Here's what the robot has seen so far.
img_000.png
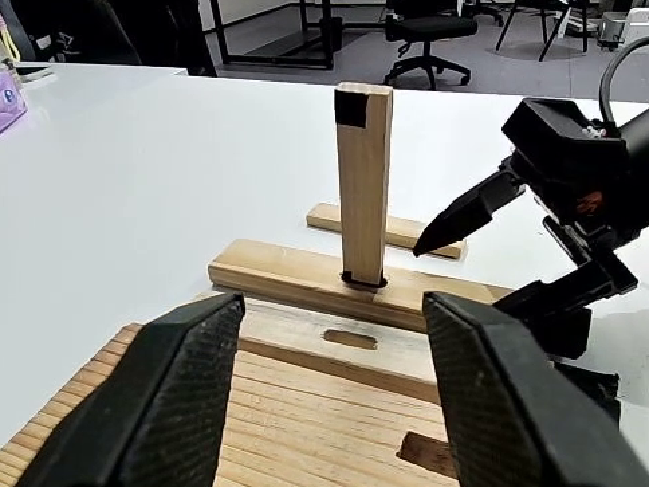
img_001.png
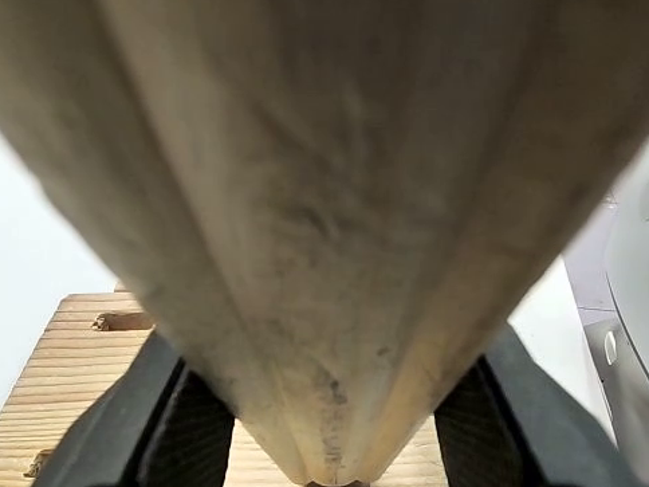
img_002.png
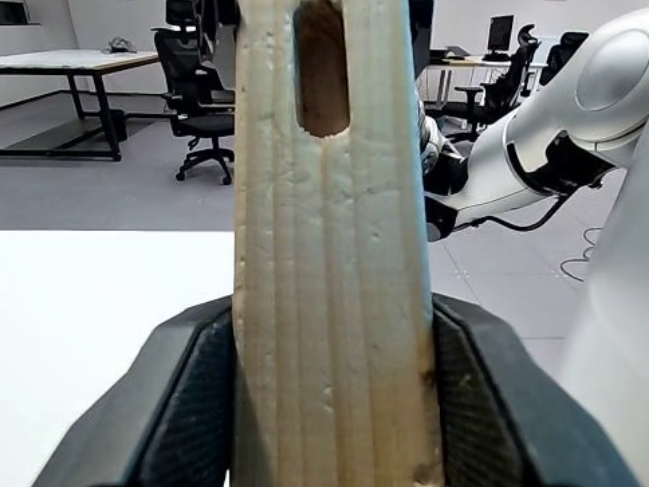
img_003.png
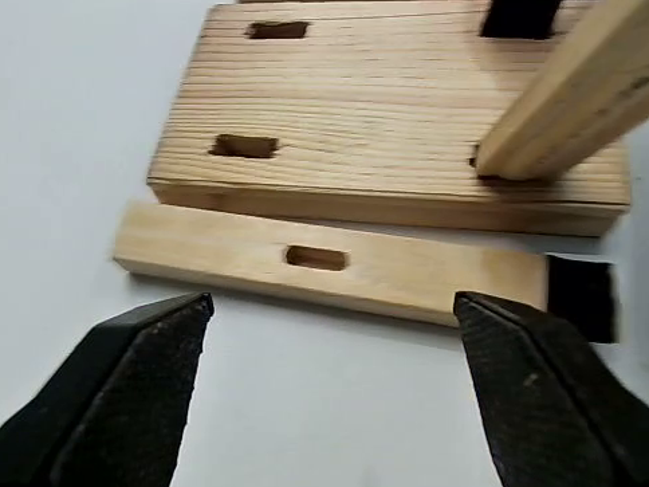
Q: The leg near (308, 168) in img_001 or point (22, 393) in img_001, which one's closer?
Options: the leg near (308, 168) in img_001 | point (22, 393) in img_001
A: the leg near (308, 168) in img_001
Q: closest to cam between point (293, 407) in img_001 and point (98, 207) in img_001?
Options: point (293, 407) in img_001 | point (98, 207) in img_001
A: point (98, 207) in img_001
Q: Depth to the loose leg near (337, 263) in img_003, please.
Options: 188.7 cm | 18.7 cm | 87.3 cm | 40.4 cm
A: 18.7 cm
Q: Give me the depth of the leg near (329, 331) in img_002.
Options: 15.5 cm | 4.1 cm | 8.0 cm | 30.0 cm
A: 8.0 cm
